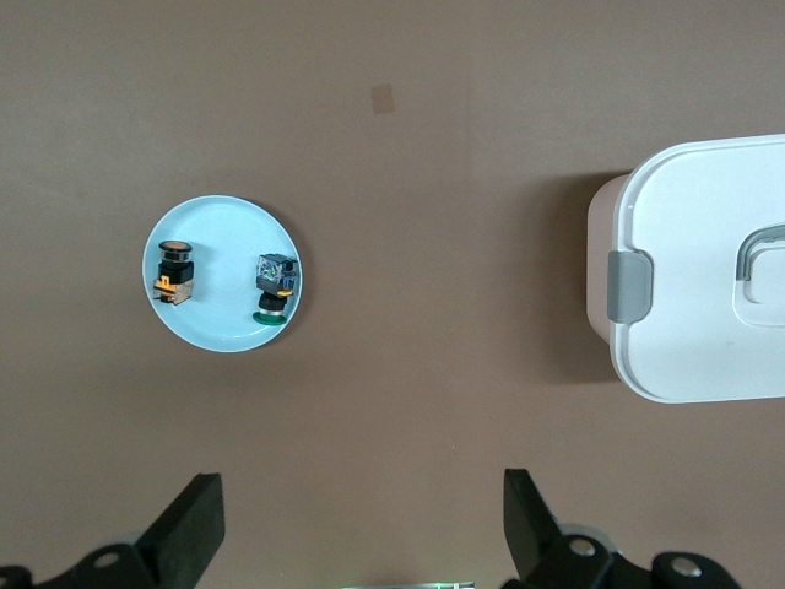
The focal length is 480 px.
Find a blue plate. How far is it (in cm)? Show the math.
Location: (229, 232)
Edge pixels: (222, 195), (222, 351)
Apparent size = 351 - 195 = 156 px
True size ~ 18.6 cm
Distance from the camera = focal length * true size / apparent size = 480 * 18.6 / 156 = 57.2 cm
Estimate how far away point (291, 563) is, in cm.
65.9
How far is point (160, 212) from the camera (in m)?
0.556
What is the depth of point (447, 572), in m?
0.664
